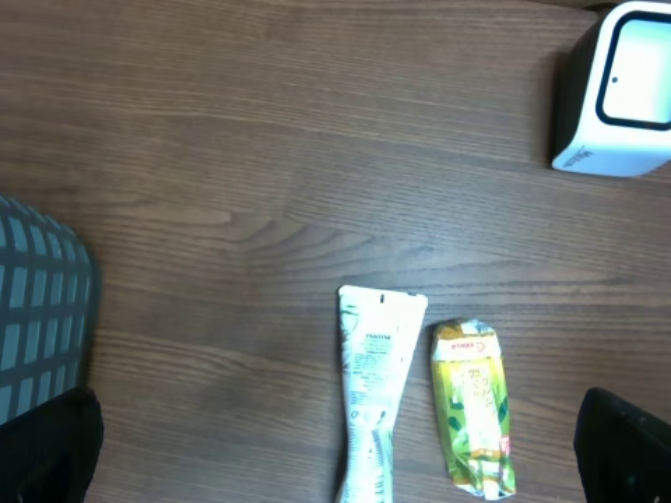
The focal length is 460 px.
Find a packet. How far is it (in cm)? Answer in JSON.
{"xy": [467, 368], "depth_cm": 36.5}
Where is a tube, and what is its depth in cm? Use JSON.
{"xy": [380, 313], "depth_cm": 38.8}
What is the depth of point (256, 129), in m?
0.428
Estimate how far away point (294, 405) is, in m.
0.404
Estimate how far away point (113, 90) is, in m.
0.431
